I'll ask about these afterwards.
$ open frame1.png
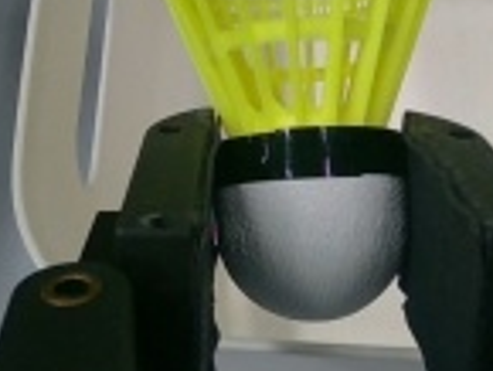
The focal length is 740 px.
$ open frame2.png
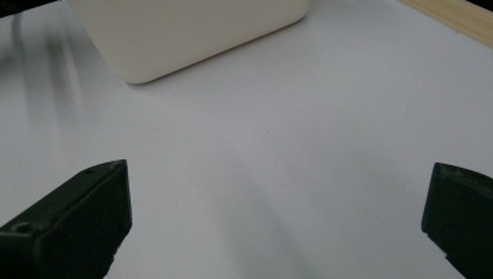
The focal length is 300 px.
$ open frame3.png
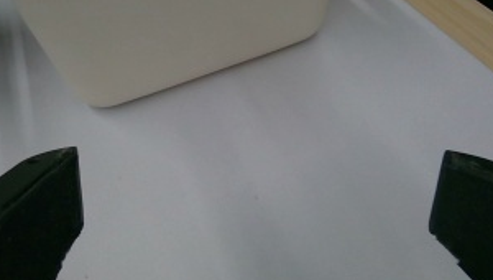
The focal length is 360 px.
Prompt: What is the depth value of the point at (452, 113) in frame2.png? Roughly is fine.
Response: Roughly 259 millimetres from the viewpoint.

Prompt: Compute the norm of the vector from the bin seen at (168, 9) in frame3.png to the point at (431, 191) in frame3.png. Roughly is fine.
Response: approx 227 millimetres

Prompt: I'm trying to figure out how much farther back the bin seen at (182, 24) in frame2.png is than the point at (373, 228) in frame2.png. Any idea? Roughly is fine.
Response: Close to 86 millimetres.

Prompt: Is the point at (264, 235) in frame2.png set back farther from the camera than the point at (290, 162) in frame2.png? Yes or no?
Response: no

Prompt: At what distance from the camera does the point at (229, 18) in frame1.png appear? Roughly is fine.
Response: It's 93 millimetres away.

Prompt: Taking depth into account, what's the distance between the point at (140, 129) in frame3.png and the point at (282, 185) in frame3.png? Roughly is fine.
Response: I get 125 millimetres.

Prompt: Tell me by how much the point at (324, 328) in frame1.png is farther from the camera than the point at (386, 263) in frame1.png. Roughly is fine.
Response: Roughly 190 millimetres farther from the camera.

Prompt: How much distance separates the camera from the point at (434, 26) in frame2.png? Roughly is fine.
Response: Maybe 338 millimetres.

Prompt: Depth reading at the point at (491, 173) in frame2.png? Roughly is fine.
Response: The point at (491, 173) in frame2.png sits about 219 millimetres away.

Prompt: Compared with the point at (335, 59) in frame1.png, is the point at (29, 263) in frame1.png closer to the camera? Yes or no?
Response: no

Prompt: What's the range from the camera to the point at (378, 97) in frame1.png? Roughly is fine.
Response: That's 96 millimetres.

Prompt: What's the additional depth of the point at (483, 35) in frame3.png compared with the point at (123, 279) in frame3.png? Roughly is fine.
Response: 164 millimetres behind.

